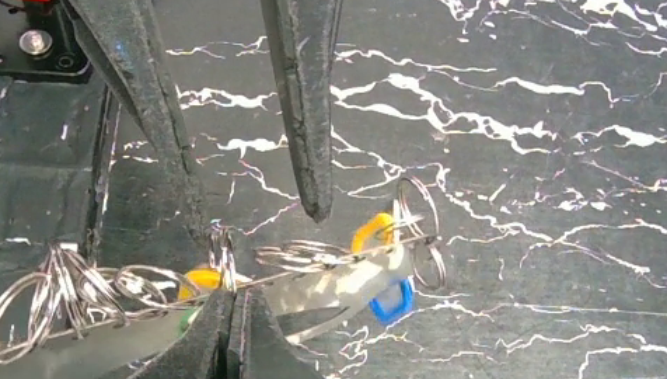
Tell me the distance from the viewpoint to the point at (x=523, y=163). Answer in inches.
16 inches
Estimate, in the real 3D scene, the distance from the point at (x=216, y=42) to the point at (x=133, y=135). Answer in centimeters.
9 centimeters
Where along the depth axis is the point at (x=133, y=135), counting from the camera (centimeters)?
36 centimeters
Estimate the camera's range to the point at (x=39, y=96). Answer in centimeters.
37 centimeters
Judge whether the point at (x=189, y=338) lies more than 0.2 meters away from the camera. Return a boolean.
false
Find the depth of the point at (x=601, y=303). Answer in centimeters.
37 centimeters
